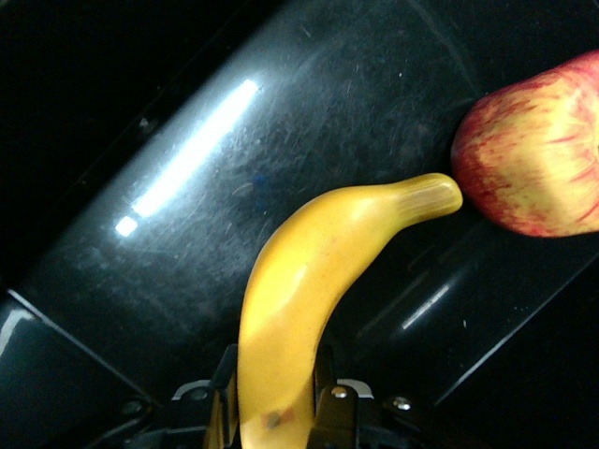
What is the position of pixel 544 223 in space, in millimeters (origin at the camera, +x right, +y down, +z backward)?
(95, -2, -142)

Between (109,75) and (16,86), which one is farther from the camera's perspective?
(109,75)

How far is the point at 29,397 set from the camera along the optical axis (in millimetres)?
183

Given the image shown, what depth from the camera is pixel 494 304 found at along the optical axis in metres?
0.20

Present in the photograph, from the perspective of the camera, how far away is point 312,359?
136 millimetres

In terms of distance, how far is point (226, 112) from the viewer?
169 millimetres

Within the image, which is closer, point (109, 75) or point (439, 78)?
point (109, 75)

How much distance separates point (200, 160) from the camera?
171 mm

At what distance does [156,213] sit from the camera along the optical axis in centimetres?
17.3

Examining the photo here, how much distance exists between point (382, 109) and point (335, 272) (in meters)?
0.09

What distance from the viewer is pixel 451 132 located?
180 mm

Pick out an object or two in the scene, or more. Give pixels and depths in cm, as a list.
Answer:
- glossy box floor (188, 187): 17.3 cm
- banana (309, 282): 13.3 cm
- apple (533, 159): 13.1 cm

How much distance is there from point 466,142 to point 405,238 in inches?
2.16

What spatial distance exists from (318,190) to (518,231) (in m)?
0.09

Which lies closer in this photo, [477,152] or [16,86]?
[16,86]

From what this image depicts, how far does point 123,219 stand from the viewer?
0.17m

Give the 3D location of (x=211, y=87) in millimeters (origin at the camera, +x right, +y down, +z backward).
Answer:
(-42, -65, -166)

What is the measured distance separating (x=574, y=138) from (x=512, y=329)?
0.12 metres
